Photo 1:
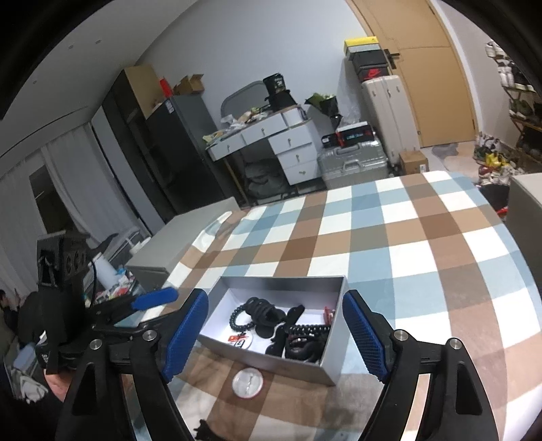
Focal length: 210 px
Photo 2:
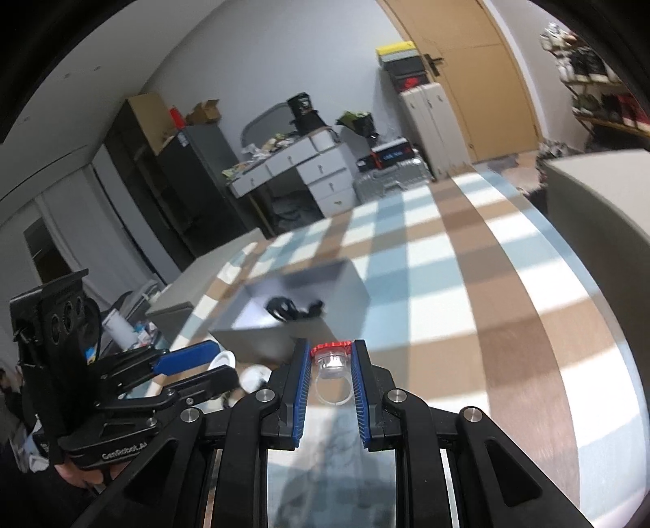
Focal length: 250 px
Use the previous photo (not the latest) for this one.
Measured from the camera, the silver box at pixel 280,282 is 24.4 centimetres away.
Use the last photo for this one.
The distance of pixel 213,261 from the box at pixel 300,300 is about 52.5 centimetres.
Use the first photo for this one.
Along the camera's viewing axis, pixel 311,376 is 15.8 centimetres out.
